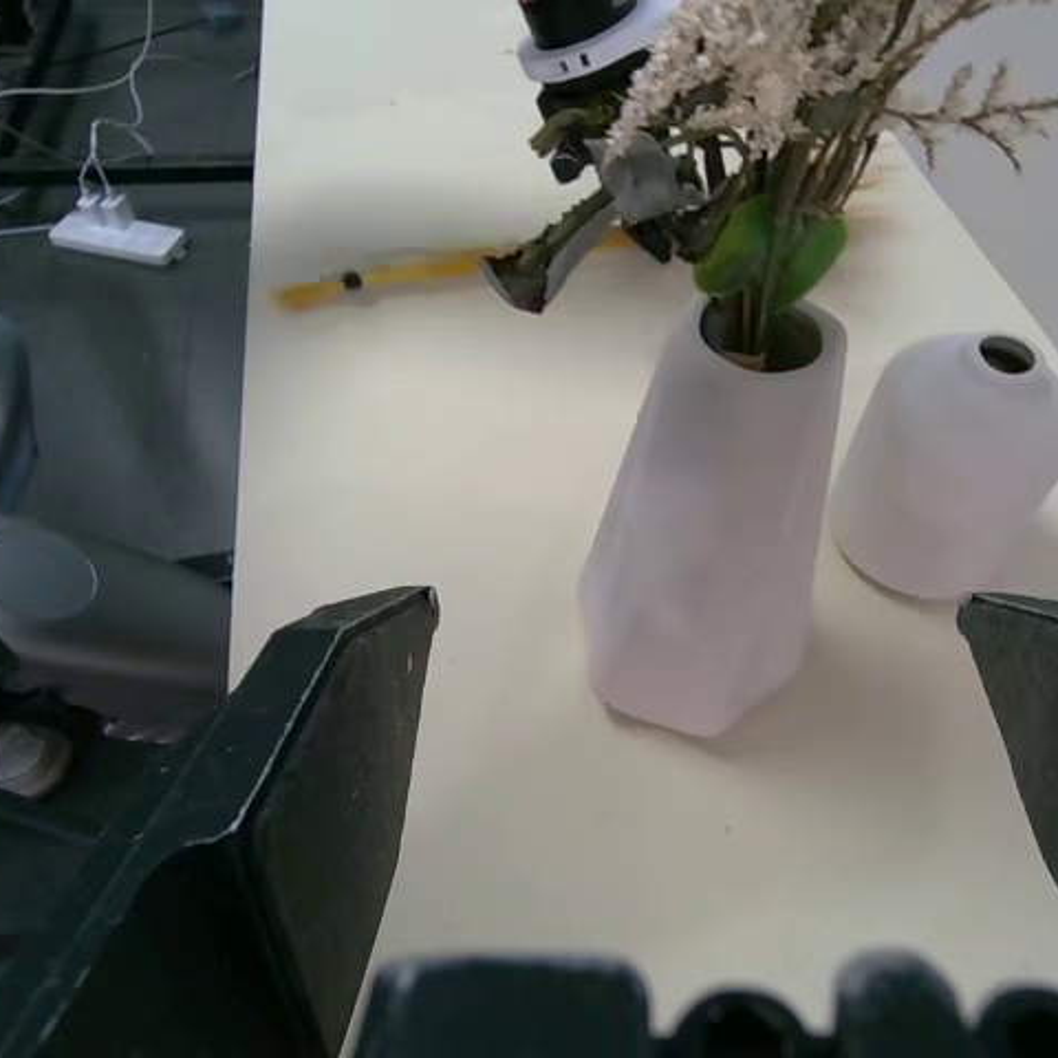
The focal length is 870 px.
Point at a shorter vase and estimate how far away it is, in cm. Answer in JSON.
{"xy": [953, 466], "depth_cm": 28.7}
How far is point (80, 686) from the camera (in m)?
0.44
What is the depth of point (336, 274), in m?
0.42
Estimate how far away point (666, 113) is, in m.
0.16
